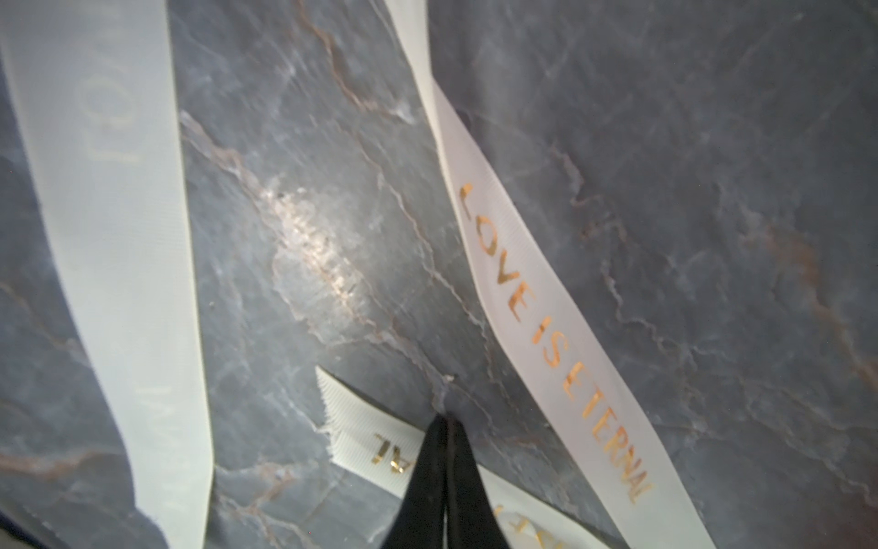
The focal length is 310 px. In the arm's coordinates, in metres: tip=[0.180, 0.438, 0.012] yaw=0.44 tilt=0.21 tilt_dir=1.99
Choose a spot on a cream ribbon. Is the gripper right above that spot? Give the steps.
Cream ribbon: pixel (577, 387)
Spot straight below the gripper: (439, 435)
Gap right in the picture ≈ 0.041 m
Gap up in the picture ≈ 0.016 m
Picture right, in the arm's axes = (cos(yaw), sin(yaw)) = (cos(0.44), sin(0.44)) = (0.905, 0.426)
Picture up, in the arm's axes = (-sin(yaw), cos(yaw)) = (-0.426, 0.905)
Move = gap right × picture right + gap up × picture up = 0.041 × (0.905, 0.426) + 0.016 × (-0.426, 0.905) = (0.030, 0.032) m
Goal = tip + move = (0.180, 0.438) + (0.030, 0.032) = (0.210, 0.470) m
Distance to move = √(0.030² + 0.032²) = 0.044 m
Lined up (within 0.02 m)? 0.044 ≥ 0.02, so no
